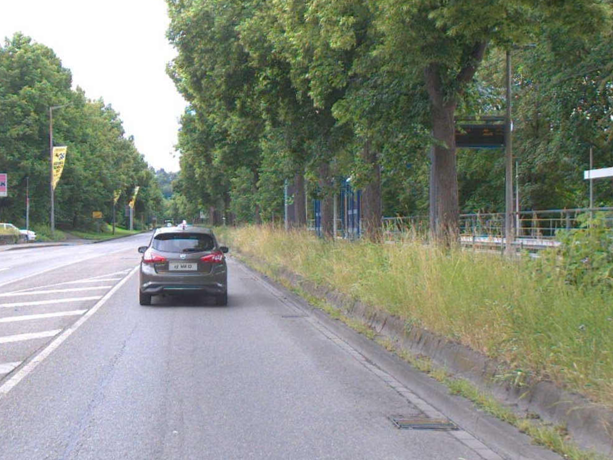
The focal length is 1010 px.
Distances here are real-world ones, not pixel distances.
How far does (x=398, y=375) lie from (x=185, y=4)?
695 inches

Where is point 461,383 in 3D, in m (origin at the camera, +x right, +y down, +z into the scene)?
(1.33, 1.26, 8.90)

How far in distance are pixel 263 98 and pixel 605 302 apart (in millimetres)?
22235

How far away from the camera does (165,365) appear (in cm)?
1120

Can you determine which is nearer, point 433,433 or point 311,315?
point 433,433

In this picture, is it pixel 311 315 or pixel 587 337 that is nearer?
pixel 587 337

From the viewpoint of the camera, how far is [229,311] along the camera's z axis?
61.3 ft

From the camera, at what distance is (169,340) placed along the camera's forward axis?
13.6 meters

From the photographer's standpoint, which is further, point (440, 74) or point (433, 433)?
point (440, 74)

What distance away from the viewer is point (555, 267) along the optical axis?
1071 cm

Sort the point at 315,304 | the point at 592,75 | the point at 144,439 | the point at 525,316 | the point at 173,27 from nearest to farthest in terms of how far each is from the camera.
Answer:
the point at 144,439 < the point at 525,316 < the point at 315,304 < the point at 173,27 < the point at 592,75

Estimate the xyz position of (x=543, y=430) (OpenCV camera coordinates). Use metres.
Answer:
(1.58, 1.28, 6.95)

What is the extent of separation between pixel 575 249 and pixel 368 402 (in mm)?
3301

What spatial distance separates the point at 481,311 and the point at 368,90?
413 inches

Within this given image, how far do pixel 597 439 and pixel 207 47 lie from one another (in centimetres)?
1996

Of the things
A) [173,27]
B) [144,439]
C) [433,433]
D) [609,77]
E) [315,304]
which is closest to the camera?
[144,439]

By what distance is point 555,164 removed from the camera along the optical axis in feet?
188

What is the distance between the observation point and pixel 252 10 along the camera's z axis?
26177mm

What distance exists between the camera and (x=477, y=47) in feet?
61.7

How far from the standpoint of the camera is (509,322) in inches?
344

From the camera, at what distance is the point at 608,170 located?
126 feet

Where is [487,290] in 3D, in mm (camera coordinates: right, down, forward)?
(1818, 587, 10475)

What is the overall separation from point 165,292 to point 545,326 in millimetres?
11541
